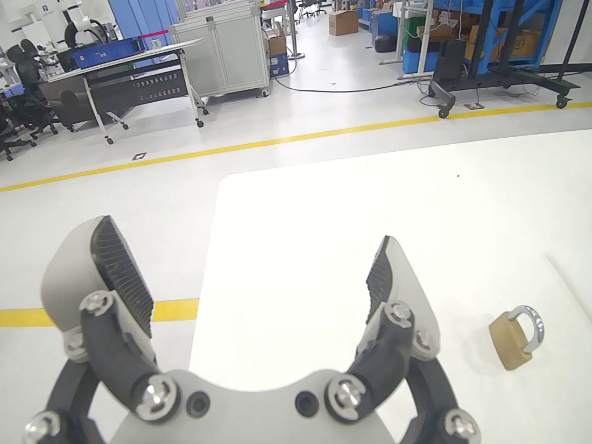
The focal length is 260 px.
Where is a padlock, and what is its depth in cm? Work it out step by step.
Pixel: (515, 338)
Edge pixels: (507, 311), (530, 359)
Apparent size = sqrt((530 - 507)**2 + (359 - 311)**2) = 53 px
Physical size ~ 4.3 cm
Depth = focal length * physical size / apparent size = 260 * 4.3 / 53 = 21.1 cm
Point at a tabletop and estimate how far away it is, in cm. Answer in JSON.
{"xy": [327, 210], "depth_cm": 40.3}
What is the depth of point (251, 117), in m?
2.547
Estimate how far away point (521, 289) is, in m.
0.266
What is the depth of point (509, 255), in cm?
29.7
